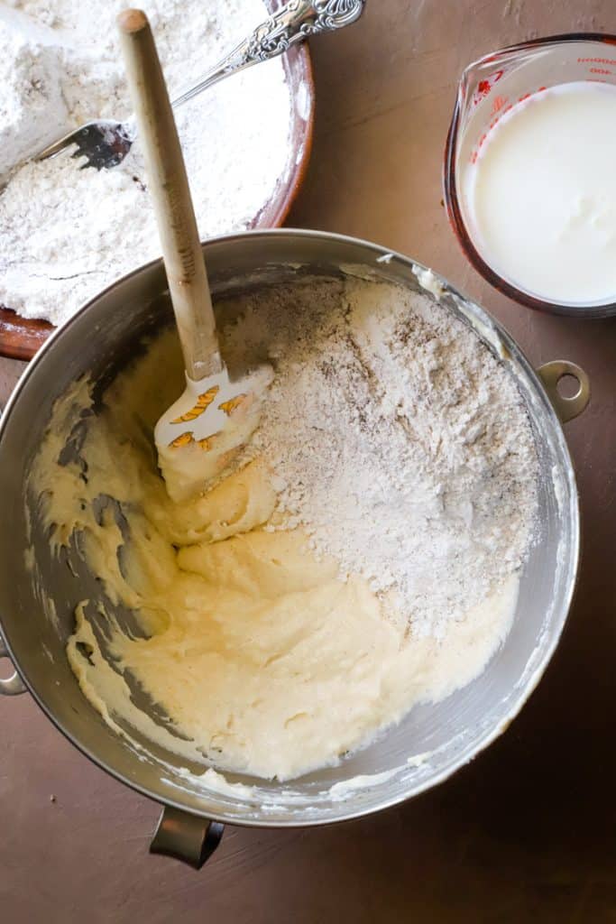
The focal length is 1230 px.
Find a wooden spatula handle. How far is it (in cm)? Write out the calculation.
Position in the image: (170, 195)
Edges: (131, 9), (206, 373)
Span in the image = √((206 - 131)² + (373 - 9)²) = 372 px
Physical span ≈ 14.0 cm
Depth = focal length · physical span / span in the image = 1230 · 14.0 / 372 = 46.3 cm
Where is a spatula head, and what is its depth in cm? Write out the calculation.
Position in the image: (207, 429)
Edges: (166, 486), (264, 366)
Span in the image = √((264 - 166)² + (486 - 366)²) = 155 px
Physical span ≈ 7.1 cm
Depth = focal length · physical span / span in the image = 1230 · 7.1 / 155 = 56.3 cm
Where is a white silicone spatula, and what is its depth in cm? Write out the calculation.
Position in the image: (206, 372)
Edges: (136, 9), (214, 478)
Span in the image = √((214 - 136)² + (478 - 9)²) = 475 px
Physical span ≈ 19.6 cm
Depth = focal length · physical span / span in the image = 1230 · 19.6 / 475 = 50.8 cm
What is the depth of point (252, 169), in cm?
57.0
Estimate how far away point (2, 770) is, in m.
0.608
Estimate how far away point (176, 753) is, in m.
0.552
